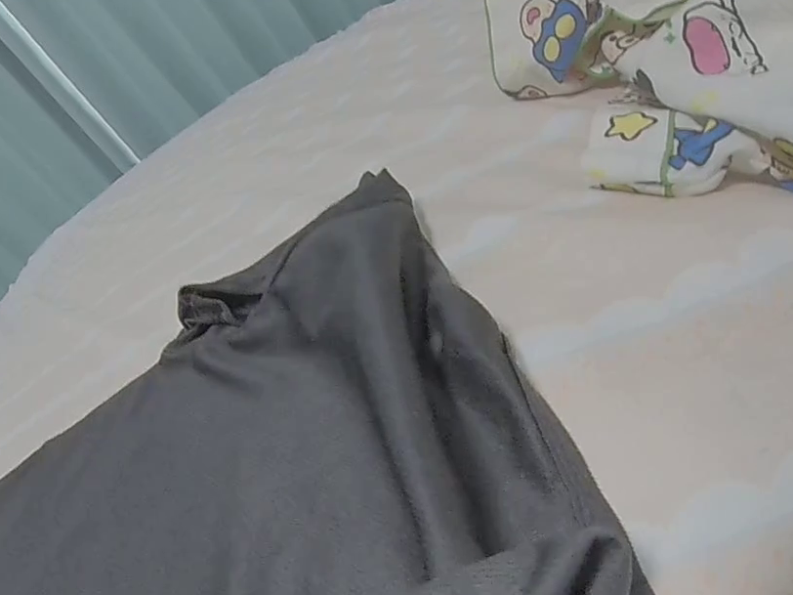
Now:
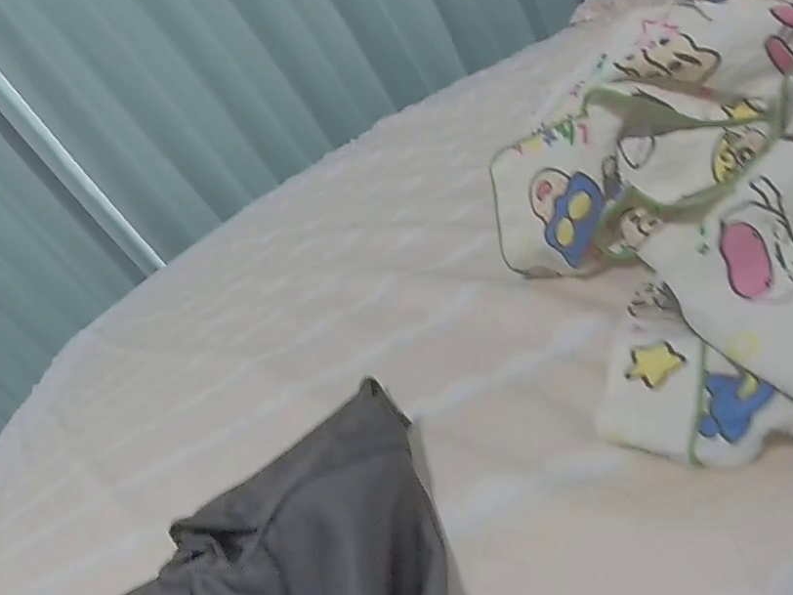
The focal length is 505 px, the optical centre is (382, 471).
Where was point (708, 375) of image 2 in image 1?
[676, 130]
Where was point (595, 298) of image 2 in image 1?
[577, 103]
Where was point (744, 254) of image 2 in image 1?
[704, 44]
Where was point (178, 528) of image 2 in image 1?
[187, 293]
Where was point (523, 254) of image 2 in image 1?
[514, 74]
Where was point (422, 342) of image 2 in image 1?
[418, 152]
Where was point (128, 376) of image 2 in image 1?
[115, 245]
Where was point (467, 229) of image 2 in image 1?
[459, 75]
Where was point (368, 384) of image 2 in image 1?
[369, 176]
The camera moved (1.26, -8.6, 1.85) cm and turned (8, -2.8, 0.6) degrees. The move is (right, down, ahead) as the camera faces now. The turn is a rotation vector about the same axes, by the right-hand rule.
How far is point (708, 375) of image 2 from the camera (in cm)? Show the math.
Same point in image 1: (676, 130)
Lens distortion: too large to triangulate
Depth by eye ≈ 16.3 cm
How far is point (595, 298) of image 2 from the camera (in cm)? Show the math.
Same point in image 1: (577, 103)
Lens distortion: too large to triangulate
Depth by eye ≈ 24.5 cm
